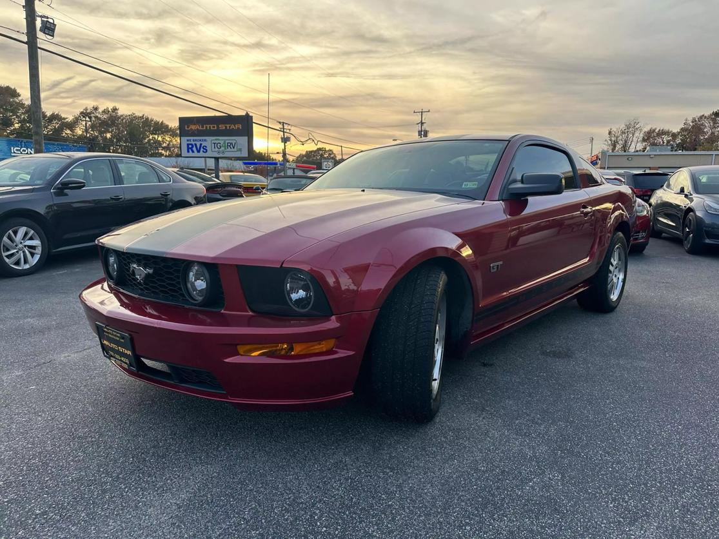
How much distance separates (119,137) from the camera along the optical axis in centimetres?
6688

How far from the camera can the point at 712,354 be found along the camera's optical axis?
11.0ft

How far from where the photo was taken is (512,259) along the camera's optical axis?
2.83 metres

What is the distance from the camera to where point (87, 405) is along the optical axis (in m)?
2.54

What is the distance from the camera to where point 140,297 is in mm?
2225

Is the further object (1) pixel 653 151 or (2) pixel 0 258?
(1) pixel 653 151

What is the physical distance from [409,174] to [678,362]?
2.09 metres

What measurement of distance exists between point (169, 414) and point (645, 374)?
8.81ft

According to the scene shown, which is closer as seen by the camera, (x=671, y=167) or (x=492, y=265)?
(x=492, y=265)

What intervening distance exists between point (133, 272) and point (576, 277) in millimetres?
2930

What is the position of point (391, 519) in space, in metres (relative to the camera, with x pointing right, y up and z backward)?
(0.11, -0.85, -1.72)

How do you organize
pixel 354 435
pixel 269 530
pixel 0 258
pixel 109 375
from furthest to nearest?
1. pixel 0 258
2. pixel 109 375
3. pixel 354 435
4. pixel 269 530

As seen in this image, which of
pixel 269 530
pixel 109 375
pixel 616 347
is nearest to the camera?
pixel 269 530

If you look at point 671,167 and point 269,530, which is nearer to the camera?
point 269,530

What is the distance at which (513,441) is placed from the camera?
2215 mm

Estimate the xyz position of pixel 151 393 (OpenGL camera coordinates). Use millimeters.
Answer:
(-1103, -657, -2662)

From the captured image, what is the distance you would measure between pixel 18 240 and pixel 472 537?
19.7ft

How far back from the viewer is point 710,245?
290 inches

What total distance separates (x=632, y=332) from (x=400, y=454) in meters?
2.59

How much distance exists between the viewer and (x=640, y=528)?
1676mm

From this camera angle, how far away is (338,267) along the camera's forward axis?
190cm

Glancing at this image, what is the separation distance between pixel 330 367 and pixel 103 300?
1.19 metres

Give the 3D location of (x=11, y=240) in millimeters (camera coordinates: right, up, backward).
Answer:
(-3924, 331, -5668)
